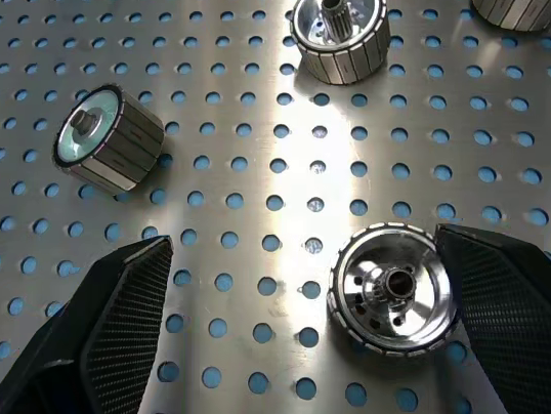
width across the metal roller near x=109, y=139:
3.6 centimeters.
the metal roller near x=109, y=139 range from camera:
13.8 centimeters.
